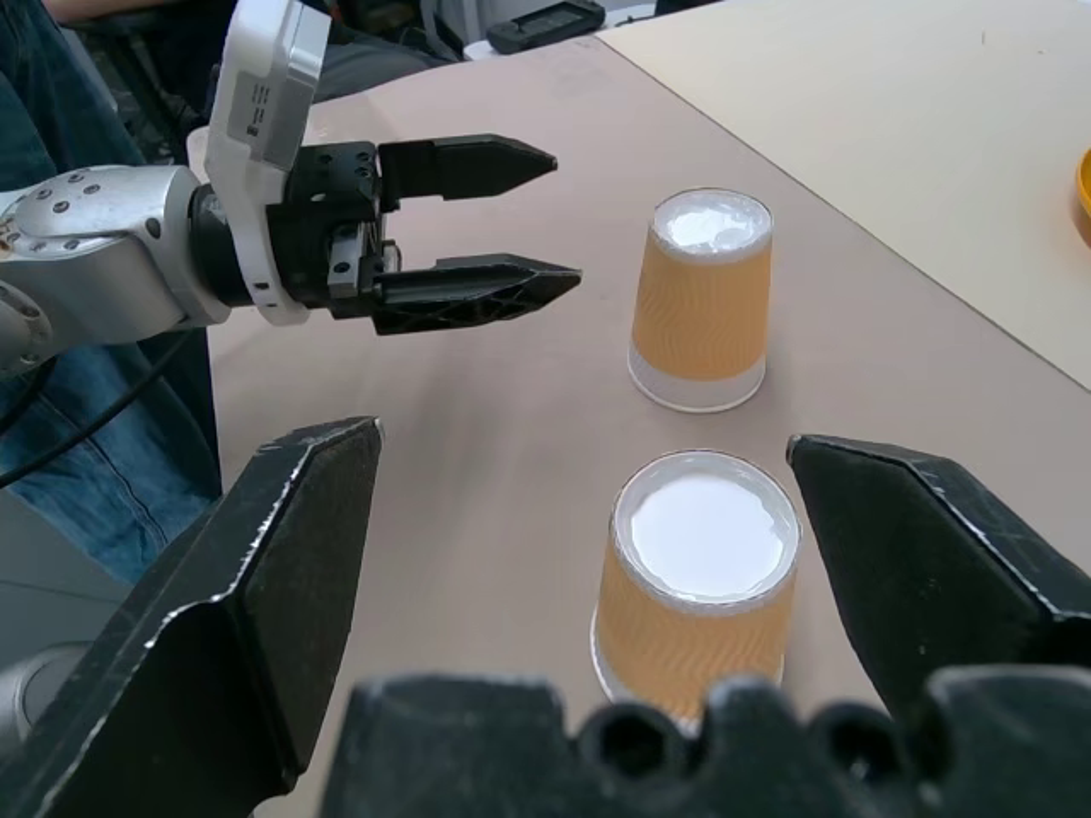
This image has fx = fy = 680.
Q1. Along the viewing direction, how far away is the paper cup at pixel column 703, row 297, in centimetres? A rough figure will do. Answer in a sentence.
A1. The paper cup at pixel column 703, row 297 lies at roughly 29 cm from the camera.

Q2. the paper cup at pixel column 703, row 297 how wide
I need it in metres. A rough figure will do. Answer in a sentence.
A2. The paper cup at pixel column 703, row 297 is approximately 0.06 m in width.

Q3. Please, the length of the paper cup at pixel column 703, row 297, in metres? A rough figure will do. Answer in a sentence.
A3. Lengthwise, the paper cup at pixel column 703, row 297 comes in at around 0.10 m.

